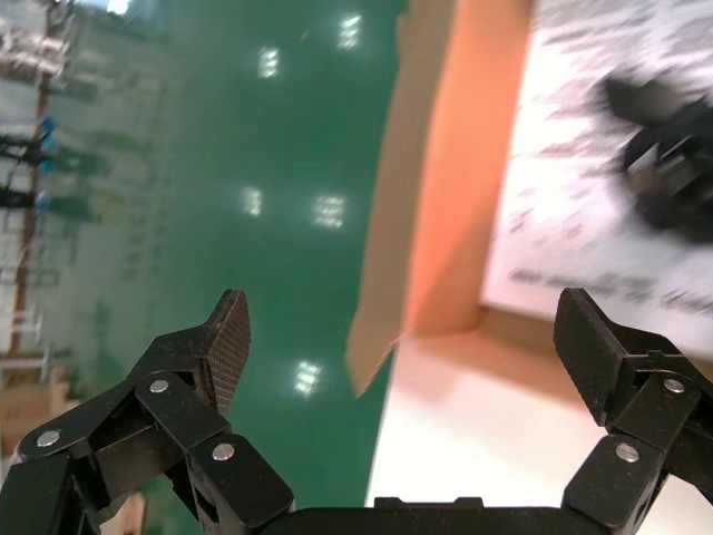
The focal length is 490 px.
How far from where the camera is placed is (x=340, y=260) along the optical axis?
36.5 cm

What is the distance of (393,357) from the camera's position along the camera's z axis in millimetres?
315

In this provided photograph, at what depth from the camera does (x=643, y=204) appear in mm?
198

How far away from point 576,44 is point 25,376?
556.3cm

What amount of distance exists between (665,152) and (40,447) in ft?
0.74

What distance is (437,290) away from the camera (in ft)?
0.77

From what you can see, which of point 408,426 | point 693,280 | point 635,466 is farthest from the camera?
point 408,426

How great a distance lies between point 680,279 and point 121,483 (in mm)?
200

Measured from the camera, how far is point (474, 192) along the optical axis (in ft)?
0.78

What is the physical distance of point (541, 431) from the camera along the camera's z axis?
0.23 metres

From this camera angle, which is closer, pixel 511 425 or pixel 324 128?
pixel 511 425

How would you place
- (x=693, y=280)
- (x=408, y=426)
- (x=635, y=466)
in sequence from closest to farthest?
(x=635, y=466) → (x=693, y=280) → (x=408, y=426)

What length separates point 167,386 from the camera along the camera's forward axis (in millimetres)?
107

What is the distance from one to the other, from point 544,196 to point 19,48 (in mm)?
4666

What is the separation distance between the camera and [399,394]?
0.31 m

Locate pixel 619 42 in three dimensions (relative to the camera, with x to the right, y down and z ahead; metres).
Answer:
(0.118, -0.100, 0.212)

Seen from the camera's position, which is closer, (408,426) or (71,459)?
(71,459)

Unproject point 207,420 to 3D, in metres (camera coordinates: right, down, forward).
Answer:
(-0.029, 0.030, 0.095)

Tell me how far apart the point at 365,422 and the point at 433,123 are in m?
0.21

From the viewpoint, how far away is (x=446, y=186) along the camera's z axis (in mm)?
227

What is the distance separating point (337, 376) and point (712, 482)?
0.914 ft

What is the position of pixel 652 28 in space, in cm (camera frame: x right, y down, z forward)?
(12.7, -10.2, 20.2)

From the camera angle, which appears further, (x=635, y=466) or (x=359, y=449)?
(x=359, y=449)
